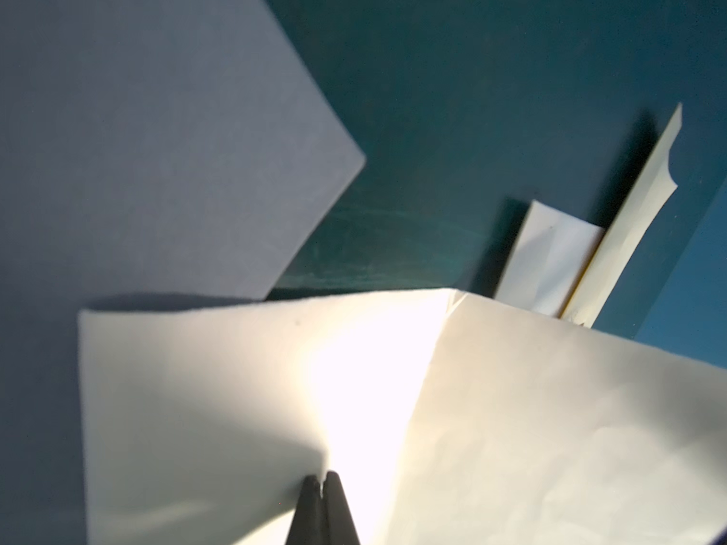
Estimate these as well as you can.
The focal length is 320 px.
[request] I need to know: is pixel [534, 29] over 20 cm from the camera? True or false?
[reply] False.
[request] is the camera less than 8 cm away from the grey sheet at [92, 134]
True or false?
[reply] True.
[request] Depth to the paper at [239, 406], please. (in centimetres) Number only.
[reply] 6.1
